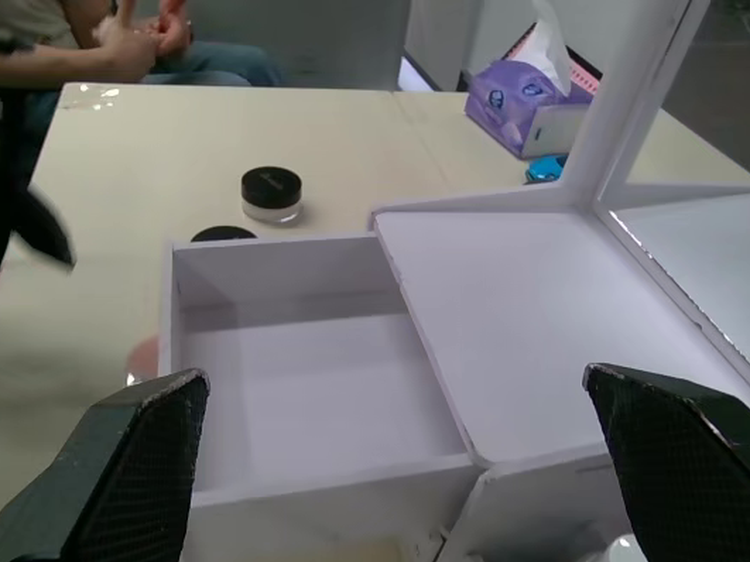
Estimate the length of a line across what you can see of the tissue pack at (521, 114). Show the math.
True span ≈ 8.8 cm
Edges: (507, 147), (540, 71)
Span in pixels = √((540 - 507)² + (147 - 71)²) = 83 px
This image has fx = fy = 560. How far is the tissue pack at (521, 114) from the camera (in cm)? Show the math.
Distance from the camera = focal length × true span / span in pixels = 560 × 8.8 / 83 = 59.4 cm
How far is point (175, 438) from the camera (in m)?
0.083
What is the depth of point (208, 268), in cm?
26.9
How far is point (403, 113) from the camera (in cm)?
66.9
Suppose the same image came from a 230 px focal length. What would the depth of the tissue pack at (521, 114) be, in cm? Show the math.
Distance from the camera = focal length × true span / span in pixels = 230 × 8.8 / 83 = 24.4 cm
